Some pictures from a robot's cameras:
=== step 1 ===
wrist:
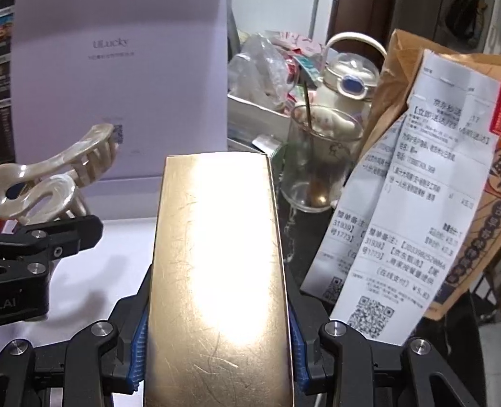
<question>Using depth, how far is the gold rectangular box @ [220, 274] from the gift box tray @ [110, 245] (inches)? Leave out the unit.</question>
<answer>9</answer>
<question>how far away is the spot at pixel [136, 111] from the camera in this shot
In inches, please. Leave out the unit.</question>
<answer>10</answer>
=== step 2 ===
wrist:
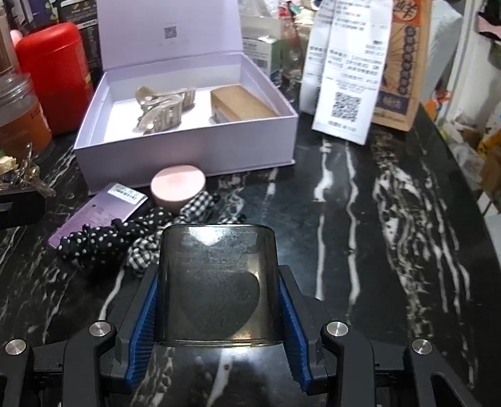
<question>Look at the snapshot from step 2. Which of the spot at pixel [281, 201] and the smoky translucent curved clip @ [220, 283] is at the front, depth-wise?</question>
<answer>smoky translucent curved clip @ [220, 283]</answer>
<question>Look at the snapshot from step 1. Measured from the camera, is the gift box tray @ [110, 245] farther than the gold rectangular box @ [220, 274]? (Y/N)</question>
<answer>Y</answer>
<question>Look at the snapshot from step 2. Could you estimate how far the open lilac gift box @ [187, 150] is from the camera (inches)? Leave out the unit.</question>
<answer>11</answer>
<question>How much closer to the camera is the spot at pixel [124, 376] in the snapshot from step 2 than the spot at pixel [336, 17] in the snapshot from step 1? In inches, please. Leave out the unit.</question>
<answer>113</answer>
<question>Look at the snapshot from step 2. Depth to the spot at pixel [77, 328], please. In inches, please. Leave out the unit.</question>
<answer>7</answer>
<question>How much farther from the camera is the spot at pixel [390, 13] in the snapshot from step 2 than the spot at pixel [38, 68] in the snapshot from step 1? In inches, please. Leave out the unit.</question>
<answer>3</answer>
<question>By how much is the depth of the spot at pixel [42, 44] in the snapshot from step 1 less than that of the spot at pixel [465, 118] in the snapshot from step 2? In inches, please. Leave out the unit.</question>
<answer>57</answer>
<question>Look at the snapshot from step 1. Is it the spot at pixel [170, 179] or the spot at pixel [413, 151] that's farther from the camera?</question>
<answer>spot at pixel [413, 151]</answer>
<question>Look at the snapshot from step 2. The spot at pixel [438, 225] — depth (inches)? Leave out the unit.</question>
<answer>10</answer>
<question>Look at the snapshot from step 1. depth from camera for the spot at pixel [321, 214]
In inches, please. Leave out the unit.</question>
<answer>14</answer>
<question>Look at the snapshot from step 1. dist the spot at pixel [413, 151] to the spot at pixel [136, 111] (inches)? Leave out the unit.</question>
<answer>9</answer>
